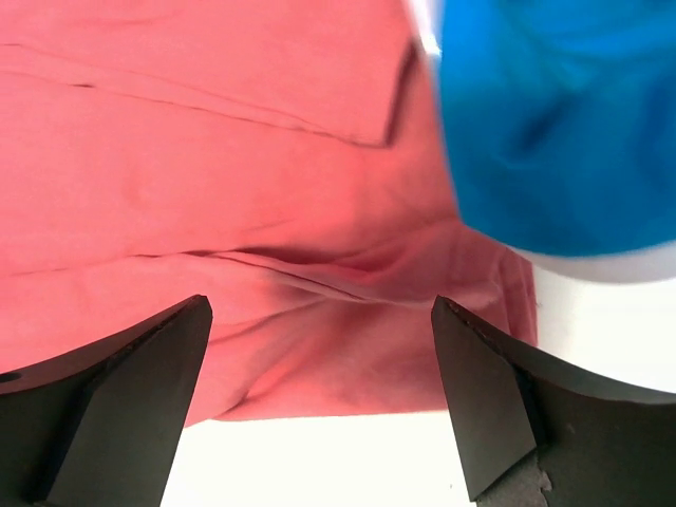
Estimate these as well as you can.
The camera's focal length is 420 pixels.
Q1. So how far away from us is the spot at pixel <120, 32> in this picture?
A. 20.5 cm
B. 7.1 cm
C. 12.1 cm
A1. A

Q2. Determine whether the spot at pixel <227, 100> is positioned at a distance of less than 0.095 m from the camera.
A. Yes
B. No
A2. B

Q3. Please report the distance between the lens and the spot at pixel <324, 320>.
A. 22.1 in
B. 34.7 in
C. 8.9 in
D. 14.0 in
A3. C

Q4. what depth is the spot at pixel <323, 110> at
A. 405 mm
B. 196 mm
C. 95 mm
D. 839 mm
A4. B

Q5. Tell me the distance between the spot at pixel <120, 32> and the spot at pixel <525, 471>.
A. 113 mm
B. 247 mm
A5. B

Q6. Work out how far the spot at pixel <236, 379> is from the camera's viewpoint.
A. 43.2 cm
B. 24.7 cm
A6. B

